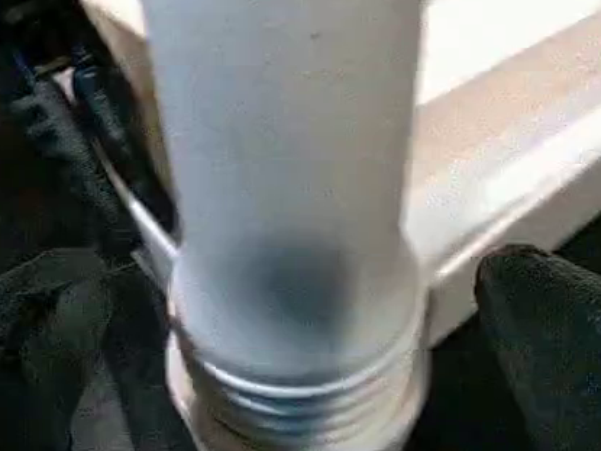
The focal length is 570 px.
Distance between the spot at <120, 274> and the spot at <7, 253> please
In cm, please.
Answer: About 4.4 cm.
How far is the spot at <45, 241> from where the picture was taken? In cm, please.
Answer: About 20.4 cm.
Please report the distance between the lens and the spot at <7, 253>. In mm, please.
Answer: About 200 mm.
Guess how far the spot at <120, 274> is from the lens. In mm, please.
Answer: About 196 mm.
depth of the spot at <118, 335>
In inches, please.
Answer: About 7.0 in.
